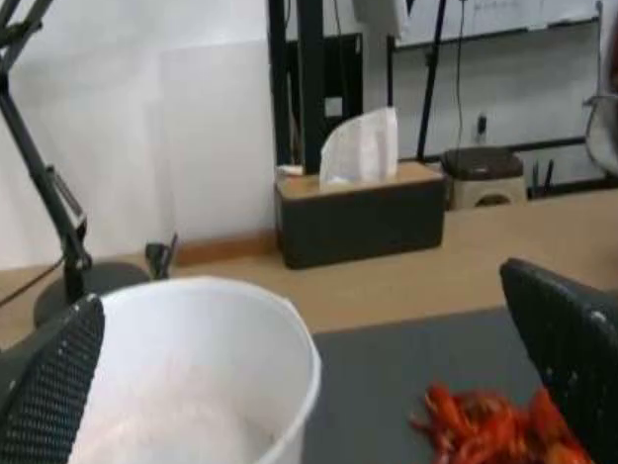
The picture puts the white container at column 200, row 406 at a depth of 16.3 in.
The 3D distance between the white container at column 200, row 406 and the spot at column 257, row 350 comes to 2.7 in.
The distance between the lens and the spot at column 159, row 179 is 28.1 in.
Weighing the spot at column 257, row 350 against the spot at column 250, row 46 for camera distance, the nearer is the spot at column 257, row 350.
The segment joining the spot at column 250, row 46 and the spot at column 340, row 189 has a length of 7.5 in.
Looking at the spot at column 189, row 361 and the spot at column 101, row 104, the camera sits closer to the spot at column 189, row 361.
